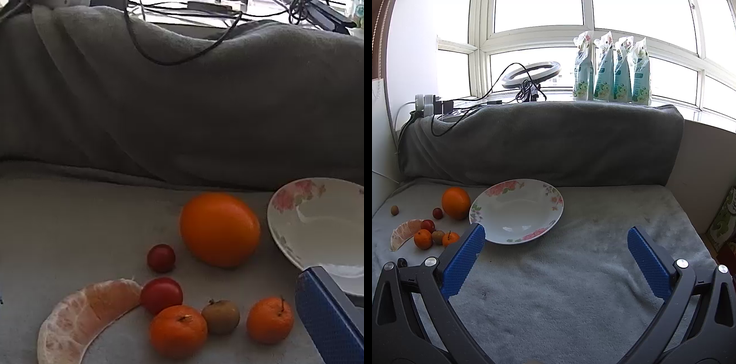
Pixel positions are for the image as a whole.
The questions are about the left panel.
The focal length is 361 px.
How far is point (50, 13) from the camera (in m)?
0.353
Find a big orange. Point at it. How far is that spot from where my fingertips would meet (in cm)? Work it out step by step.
Where the fingertips would meet: at (146, 259), depth ≈ 13.1 cm
Big orange: at (219, 228), depth ≈ 29.7 cm
Forward = object depth - fingertip depth = 29.7 - 13.1 = 16.6 cm
Right of the fingertips ≈ 6.1 cm
Down from the fingertips ≈ 1.8 cm
Straight-line distance = sqrt(forward^2 + right^2 + down^2) = sqrt(16.6^2 + 6.1^2 + 1.8^2) = 17.8 cm
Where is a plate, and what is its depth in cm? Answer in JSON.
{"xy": [329, 228], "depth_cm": 35.3}
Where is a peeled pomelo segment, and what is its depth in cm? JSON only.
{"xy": [79, 323], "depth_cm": 24.7}
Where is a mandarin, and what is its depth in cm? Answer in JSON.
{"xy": [178, 330], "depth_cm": 22.8}
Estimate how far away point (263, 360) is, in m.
0.231
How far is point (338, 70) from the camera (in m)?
0.337
